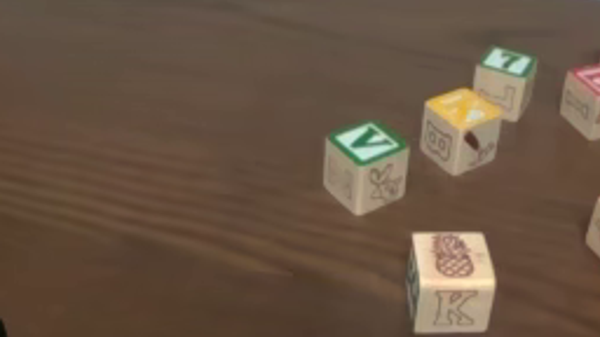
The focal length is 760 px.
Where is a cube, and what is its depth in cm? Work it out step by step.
Location: (448, 282)
Endpoints: (451, 232), (451, 333)
Size in pixels = 333 - 232 = 101 px
Physical size ≈ 4.0 cm
Distance = focal length × physical size / size in pixels = 760 × 4.0 / 101 = 30.1 cm
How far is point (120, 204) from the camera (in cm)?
36.3
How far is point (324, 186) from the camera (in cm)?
38.4
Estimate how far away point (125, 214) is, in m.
0.358
